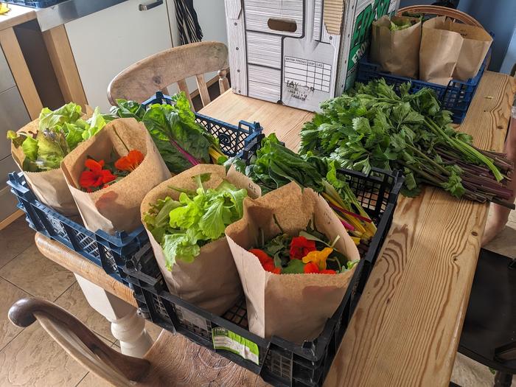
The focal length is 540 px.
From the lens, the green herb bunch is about 137 cm away.
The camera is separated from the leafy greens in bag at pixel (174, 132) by 121 cm.
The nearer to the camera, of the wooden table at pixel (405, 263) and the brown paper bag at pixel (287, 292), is the brown paper bag.
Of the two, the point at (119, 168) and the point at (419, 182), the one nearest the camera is the point at (119, 168).
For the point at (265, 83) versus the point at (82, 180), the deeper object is the point at (265, 83).
